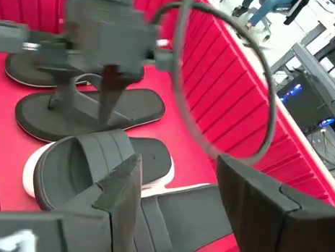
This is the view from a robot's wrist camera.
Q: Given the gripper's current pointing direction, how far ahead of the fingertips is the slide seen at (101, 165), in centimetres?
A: 17.8 cm
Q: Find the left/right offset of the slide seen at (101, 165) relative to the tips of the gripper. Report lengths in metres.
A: left 0.085 m
